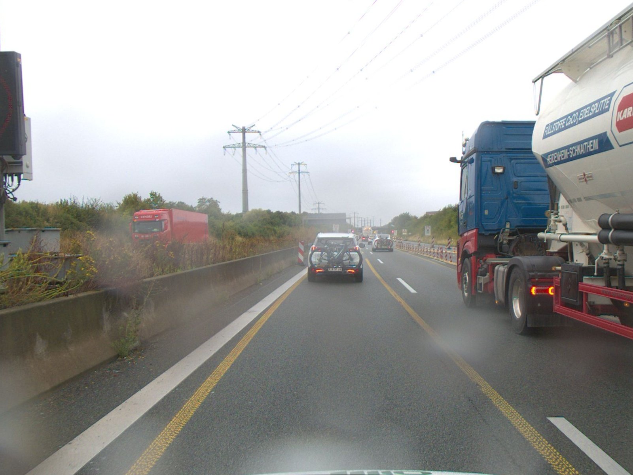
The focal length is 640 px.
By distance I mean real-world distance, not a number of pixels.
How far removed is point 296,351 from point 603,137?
456 centimetres

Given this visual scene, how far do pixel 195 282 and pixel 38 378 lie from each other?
654 cm

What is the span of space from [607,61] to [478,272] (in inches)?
227

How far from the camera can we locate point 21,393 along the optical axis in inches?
223

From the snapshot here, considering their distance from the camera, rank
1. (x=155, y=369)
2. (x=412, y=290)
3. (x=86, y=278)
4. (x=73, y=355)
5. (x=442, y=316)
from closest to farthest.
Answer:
(x=73, y=355)
(x=155, y=369)
(x=86, y=278)
(x=442, y=316)
(x=412, y=290)

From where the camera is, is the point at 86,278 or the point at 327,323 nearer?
the point at 86,278

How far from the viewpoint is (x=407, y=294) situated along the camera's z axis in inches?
659

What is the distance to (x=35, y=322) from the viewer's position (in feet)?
20.4

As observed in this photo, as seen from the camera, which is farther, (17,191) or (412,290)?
(412,290)

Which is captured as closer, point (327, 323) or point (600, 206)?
point (600, 206)

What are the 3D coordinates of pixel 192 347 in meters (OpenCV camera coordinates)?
(-1.69, 1.43, 8.79)

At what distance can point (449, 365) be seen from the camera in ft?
24.7

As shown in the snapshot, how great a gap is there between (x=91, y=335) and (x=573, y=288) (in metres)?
5.77

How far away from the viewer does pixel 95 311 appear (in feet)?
25.1

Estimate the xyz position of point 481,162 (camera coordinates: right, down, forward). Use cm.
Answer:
(333, -144, 1270)

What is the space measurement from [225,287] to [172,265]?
2.57 meters

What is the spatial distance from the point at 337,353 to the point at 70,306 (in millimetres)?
3291

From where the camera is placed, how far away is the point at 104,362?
740 centimetres

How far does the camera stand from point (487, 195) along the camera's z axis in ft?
41.1

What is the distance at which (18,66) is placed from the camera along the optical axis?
24.0ft

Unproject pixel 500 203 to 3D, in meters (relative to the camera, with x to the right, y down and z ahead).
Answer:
(3.63, -0.64, 12.46)

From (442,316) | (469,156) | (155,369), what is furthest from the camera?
(469,156)

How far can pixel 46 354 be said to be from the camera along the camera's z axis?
6.31 meters
